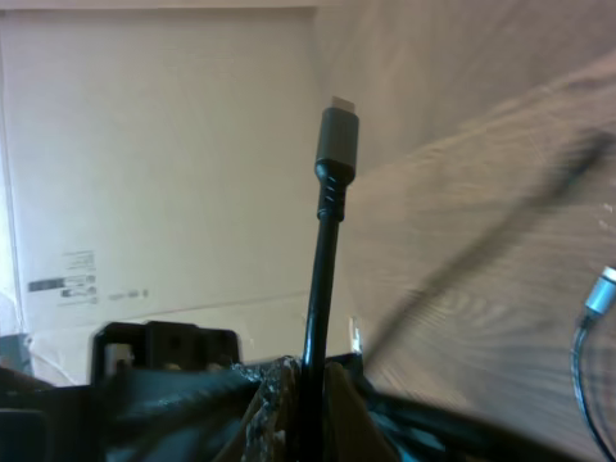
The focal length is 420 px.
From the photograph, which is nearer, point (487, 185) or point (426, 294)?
point (487, 185)

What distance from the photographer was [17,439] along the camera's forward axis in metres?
0.144

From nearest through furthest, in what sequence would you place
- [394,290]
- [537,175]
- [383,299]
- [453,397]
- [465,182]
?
[537,175], [465,182], [453,397], [394,290], [383,299]

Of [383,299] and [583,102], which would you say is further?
[383,299]

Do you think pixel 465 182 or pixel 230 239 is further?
pixel 230 239

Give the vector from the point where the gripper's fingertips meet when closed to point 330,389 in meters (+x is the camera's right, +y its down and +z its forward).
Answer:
(0.002, -0.005, -0.017)

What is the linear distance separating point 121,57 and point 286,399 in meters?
0.980

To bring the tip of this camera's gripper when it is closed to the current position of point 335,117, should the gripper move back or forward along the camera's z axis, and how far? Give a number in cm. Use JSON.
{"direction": "forward", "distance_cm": 1.9}

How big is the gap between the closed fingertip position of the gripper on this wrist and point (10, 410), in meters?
0.120

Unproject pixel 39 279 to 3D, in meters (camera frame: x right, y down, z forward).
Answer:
(-0.542, 0.097, 0.850)

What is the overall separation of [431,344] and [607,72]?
1.231ft

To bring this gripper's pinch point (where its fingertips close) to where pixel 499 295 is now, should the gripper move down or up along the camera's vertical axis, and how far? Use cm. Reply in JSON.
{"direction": "down", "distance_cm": 2.2}

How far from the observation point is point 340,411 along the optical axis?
0.226 ft

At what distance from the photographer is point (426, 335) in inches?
21.06

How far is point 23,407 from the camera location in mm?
150

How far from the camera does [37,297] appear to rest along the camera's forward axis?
2.784 feet

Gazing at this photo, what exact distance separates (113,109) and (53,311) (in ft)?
1.416

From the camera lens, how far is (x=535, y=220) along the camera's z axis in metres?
0.299

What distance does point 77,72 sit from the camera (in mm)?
872

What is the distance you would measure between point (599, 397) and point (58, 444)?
30.2 centimetres

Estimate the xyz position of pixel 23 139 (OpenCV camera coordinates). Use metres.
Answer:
(-0.580, -0.188, 0.859)

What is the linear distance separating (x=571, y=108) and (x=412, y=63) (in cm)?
24.3

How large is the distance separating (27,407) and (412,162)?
446 mm

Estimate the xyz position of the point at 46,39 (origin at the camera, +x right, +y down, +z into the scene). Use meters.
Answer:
(-0.538, -0.396, 0.864)

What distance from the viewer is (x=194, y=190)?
899 millimetres

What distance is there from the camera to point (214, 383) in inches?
5.77

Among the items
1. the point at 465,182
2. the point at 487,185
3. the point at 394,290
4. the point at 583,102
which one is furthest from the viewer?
the point at 394,290
